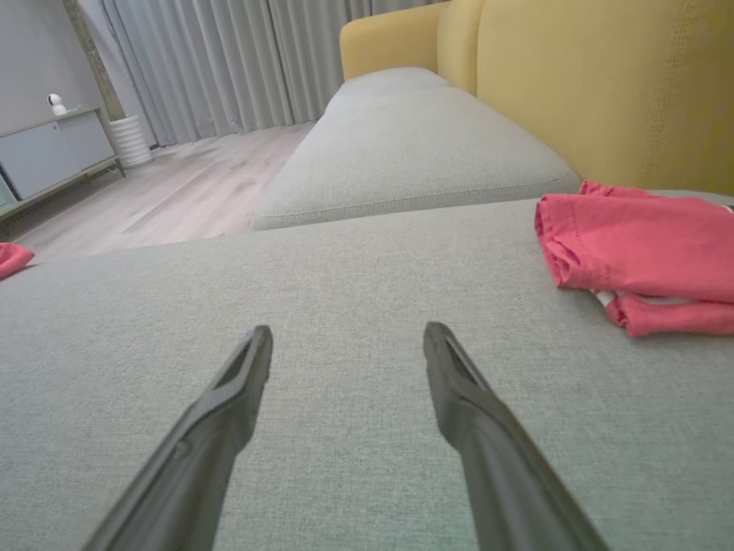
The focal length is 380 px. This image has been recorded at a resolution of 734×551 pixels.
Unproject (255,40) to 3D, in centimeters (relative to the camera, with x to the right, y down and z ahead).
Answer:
(-96.1, -201.5, 331.0)

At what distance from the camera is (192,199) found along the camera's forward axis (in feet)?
6.492

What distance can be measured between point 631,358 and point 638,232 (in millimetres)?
109

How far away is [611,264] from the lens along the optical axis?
9.63 inches

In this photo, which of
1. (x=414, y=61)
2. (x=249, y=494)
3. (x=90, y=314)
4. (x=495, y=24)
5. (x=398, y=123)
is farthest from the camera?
(x=414, y=61)

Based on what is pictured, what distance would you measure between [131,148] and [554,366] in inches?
139.37

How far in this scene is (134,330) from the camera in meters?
0.287

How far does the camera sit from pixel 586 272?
0.775ft

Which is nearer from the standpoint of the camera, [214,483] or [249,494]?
[214,483]

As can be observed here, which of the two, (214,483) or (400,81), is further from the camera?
(400,81)

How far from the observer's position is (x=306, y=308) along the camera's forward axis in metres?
0.281

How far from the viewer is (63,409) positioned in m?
0.226

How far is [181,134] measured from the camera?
370.3cm

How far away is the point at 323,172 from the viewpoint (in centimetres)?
68.8

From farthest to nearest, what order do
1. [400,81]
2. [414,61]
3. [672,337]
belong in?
[414,61] > [400,81] > [672,337]

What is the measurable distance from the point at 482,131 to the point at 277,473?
0.748 metres

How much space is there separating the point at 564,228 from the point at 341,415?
0.224 metres

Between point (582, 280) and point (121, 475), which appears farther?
point (582, 280)

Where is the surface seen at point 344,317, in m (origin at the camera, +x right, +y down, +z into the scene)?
(-0.016, 0.030, 0.267)

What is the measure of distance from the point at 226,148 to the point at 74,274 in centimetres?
294.4

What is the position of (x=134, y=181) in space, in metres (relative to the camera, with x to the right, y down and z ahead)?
(-1.647, -0.665, 2.599)

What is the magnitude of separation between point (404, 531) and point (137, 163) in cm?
357.8

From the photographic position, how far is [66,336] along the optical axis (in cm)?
29.5
